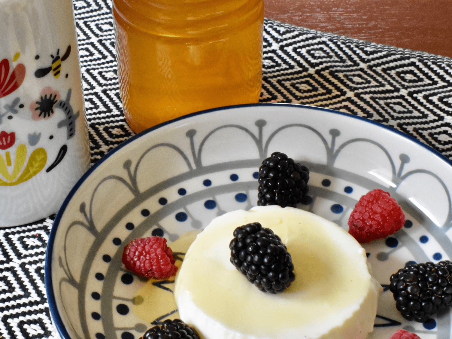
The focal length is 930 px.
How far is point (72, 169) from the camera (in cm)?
41.9
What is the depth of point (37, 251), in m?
0.422
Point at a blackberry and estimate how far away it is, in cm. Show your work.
Location: (261, 258)
Opposite edges: (237, 227), (286, 288)
Size in pixels = √((286 - 237)² + (288 - 227)²) = 78 px
Physical size ≈ 3.1 cm
Depth = focal length · physical size / size in pixels = 930 · 3.1 / 78 = 37.0 cm
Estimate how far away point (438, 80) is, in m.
0.499
